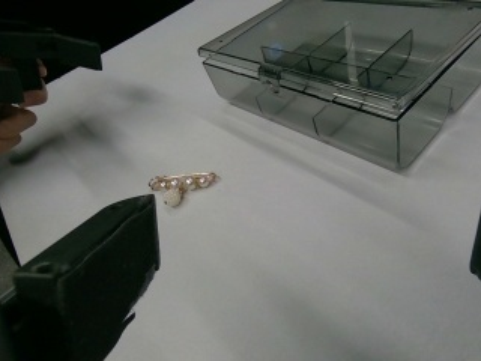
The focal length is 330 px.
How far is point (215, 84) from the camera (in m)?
0.287
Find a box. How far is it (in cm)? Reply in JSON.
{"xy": [317, 48], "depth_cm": 28.5}
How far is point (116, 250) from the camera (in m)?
0.065
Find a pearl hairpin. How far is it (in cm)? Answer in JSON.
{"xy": [176, 184], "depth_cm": 24.1}
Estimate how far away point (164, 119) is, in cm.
31.9
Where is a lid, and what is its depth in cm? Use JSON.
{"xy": [359, 53], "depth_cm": 27.1}
